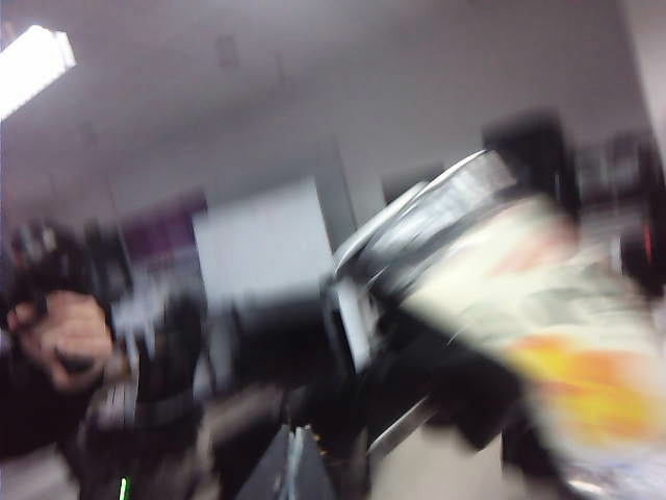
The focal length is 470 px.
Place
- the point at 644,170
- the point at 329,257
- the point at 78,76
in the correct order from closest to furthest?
the point at 644,170 → the point at 78,76 → the point at 329,257

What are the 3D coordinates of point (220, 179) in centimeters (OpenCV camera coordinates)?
(-99.3, -57.3, 394.9)

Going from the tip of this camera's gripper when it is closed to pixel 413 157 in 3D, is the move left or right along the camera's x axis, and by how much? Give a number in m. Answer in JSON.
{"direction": "right", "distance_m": 0.552}

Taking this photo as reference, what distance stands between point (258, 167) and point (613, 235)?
256.4 centimetres

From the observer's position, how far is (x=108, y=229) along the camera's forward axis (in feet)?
14.11

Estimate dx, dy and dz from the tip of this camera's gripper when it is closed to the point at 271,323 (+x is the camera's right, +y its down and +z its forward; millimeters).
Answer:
(-485, 506, 3336)

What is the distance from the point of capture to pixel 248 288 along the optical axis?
380.4 centimetres

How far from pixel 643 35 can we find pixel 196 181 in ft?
10.58

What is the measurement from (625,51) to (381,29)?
1.52m

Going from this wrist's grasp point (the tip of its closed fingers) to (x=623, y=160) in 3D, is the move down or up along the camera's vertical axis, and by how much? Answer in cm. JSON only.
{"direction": "up", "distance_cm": 50.3}

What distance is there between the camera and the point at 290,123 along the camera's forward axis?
147.76 inches

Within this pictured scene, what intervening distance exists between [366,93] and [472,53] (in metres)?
0.79

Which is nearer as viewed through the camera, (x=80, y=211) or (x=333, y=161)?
(x=333, y=161)

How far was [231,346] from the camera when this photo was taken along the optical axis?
3.55 meters

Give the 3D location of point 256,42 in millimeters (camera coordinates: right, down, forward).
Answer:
(-530, -1321, 3046)

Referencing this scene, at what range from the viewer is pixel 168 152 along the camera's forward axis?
4.07 m

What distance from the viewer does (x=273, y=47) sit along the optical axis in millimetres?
3138

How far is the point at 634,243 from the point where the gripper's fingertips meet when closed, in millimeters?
2877

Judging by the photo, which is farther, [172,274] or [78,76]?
[172,274]

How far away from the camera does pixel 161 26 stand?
2653 millimetres

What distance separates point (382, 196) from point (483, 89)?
1.00m

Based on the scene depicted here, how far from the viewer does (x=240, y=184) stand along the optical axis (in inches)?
153.61

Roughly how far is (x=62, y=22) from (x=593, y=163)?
2.87 m

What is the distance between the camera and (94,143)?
12.472 ft

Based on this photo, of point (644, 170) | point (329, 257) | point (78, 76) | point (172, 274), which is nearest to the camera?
point (644, 170)

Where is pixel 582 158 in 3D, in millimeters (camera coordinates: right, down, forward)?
(1340, -494, 2623)
